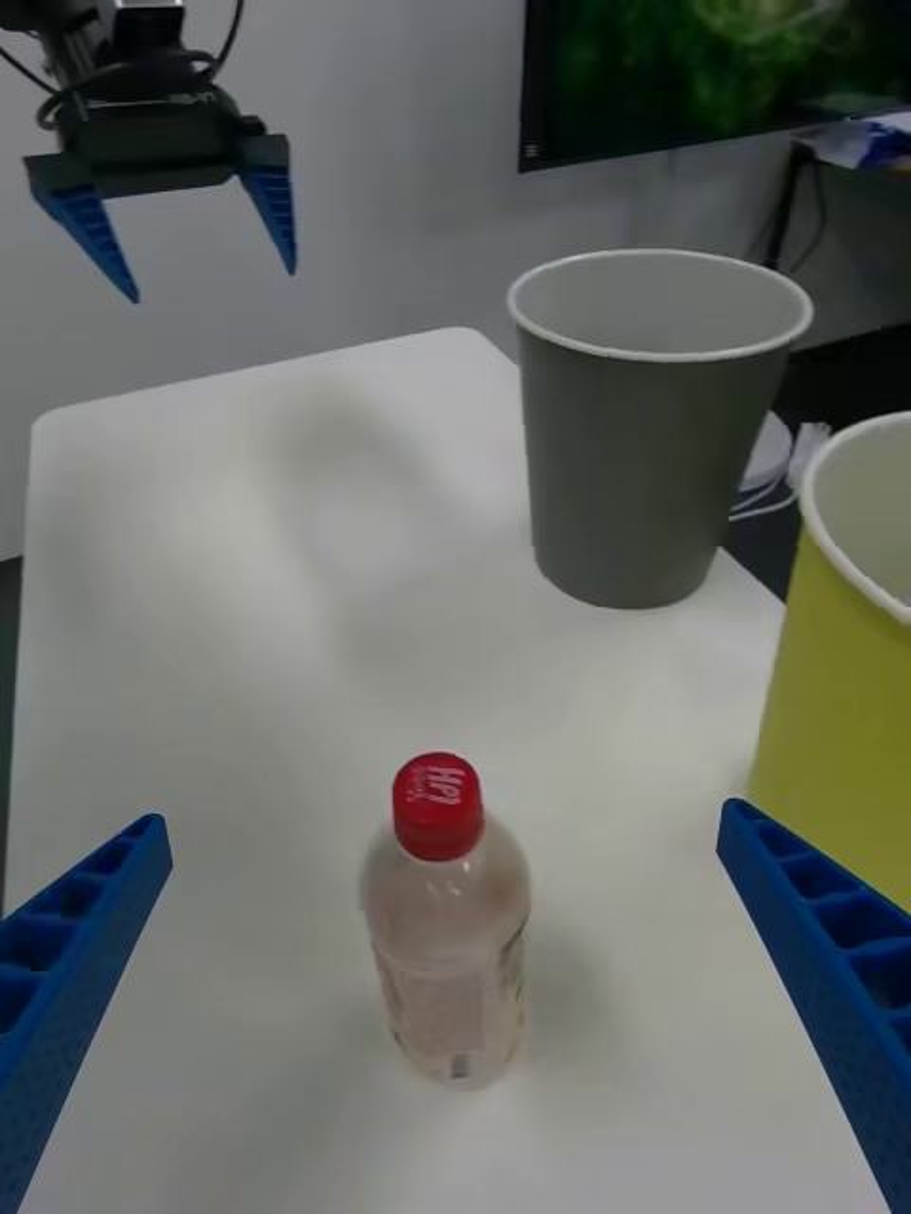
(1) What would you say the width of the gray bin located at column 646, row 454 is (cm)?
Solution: 17.2 cm wide.
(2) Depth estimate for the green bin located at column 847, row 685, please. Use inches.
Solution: It's about 12.5 in away.
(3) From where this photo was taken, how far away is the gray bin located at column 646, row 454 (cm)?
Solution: I'd estimate 50.7 cm.
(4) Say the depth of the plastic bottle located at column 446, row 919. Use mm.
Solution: It's roughly 262 mm from the lens.
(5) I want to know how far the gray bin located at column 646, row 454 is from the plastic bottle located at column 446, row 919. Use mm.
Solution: About 354 mm apart.
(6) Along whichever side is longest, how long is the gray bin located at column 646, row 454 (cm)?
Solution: Maybe 28.3 cm.
